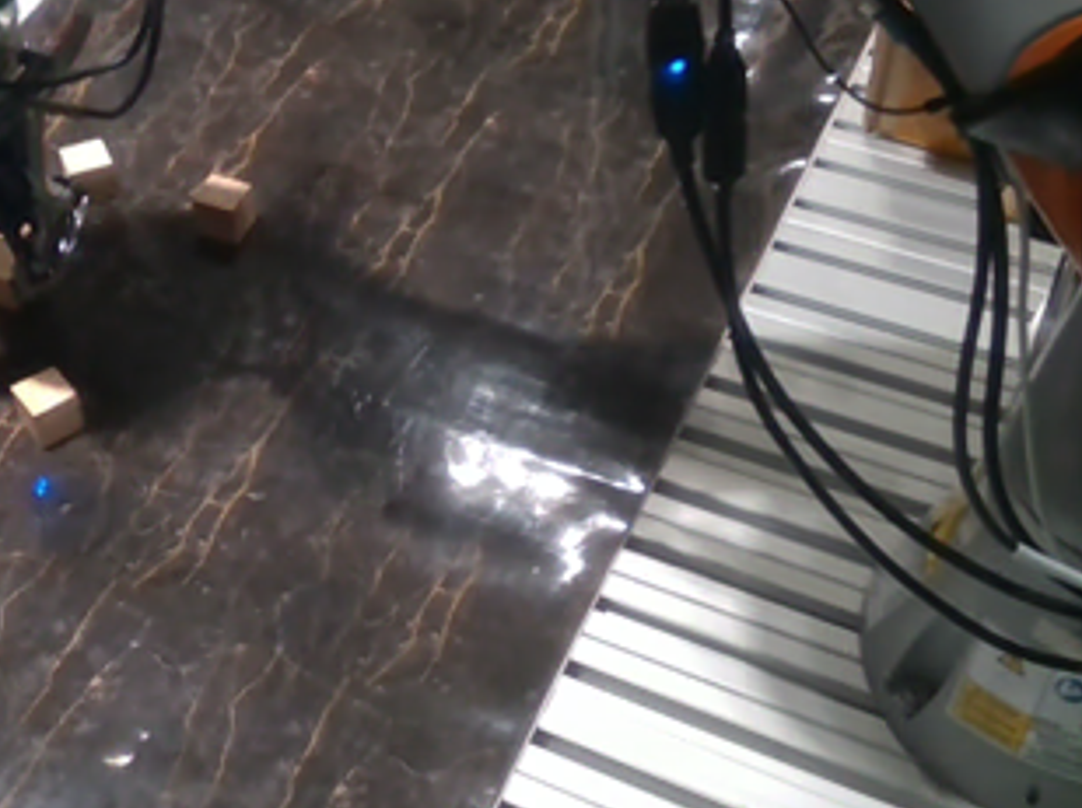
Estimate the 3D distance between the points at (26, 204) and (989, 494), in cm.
58.6
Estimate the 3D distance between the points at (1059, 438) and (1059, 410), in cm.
1.2
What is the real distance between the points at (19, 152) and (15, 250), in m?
0.078
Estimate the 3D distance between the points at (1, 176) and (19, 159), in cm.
1.5
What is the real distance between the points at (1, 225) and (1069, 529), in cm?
62.1
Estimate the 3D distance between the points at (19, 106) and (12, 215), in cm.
8.4
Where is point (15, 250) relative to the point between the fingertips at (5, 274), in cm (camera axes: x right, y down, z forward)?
1.8, -1.1, -5.1
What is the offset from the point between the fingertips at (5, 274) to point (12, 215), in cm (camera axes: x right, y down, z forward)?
1.8, -3.2, -6.1
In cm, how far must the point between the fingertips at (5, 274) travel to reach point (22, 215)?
7.2
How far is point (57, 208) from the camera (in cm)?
95.1
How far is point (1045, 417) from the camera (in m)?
0.688
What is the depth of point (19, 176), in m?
0.949
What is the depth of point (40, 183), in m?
0.956
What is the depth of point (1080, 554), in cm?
67.2
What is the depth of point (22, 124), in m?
0.940
